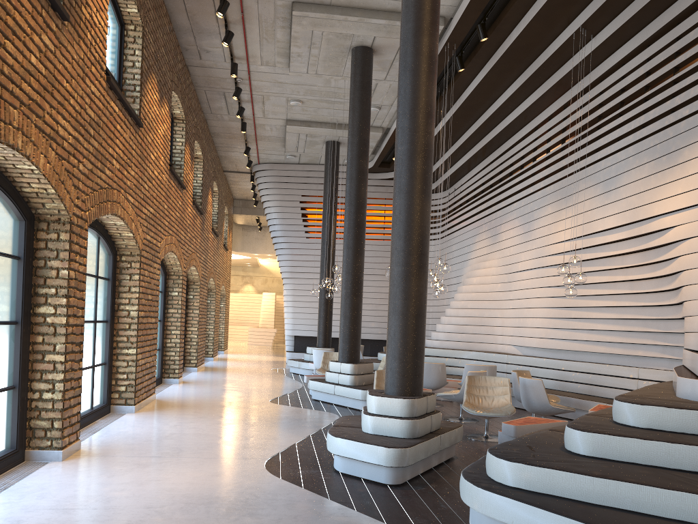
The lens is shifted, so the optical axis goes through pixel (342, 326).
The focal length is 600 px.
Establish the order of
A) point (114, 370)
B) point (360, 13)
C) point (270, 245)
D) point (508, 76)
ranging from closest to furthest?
point (114, 370), point (360, 13), point (508, 76), point (270, 245)

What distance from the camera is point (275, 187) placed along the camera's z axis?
18421 mm

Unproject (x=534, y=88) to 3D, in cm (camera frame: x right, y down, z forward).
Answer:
(335, -415, 1045)

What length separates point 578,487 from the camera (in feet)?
11.8

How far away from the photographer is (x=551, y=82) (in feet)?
32.4

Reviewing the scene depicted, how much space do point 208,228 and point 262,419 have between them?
9156 mm

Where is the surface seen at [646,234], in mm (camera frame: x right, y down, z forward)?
(3988, -1213, 7870)

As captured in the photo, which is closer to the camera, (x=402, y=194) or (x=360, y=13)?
(x=402, y=194)

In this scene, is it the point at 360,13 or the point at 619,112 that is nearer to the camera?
the point at 619,112

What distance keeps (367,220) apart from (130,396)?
37.6 feet

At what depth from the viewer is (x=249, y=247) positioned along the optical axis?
3096 centimetres

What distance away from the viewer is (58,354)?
5.50 metres

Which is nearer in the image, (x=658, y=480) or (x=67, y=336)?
(x=658, y=480)

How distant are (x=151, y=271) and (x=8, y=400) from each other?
163 inches

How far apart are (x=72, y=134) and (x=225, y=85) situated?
25.1 feet

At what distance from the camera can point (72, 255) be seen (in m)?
5.56

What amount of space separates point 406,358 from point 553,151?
21.6 feet

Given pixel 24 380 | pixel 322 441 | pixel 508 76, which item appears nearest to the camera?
pixel 24 380

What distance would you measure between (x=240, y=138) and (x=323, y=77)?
17.0ft

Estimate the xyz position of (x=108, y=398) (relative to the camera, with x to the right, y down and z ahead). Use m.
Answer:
(-3.18, 0.97, 8.19)

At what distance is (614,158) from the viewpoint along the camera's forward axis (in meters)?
8.48

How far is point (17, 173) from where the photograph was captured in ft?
15.7

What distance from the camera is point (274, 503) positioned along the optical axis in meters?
4.53
